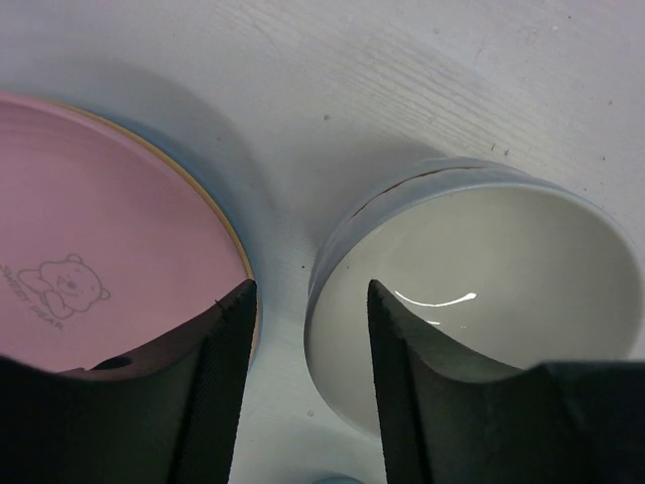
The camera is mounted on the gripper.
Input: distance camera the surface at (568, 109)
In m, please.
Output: 0.194 metres
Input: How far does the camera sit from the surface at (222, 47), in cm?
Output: 18.2 centimetres
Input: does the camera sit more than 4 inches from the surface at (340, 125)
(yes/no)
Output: yes
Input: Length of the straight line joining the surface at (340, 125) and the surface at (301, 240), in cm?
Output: 6.4 centimetres
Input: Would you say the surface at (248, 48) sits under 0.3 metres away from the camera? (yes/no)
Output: yes
